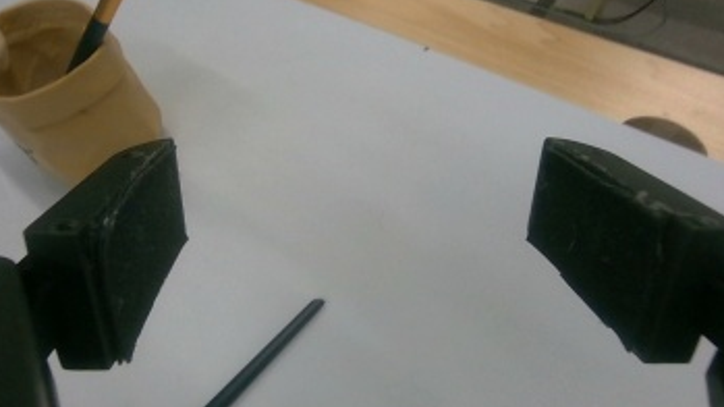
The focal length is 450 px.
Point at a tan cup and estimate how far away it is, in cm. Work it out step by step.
Position in the image: (79, 115)
Opposite edges: (1, 123), (119, 50)
Apparent size = √((119 - 1)² + (123 - 50)²) = 139 px
True size ≈ 6.2 cm
Distance = focal length · true size / apparent size = 450 · 6.2 / 139 = 20.1 cm
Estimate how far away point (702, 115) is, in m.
0.283
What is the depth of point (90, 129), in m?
0.219
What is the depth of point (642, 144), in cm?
24.8
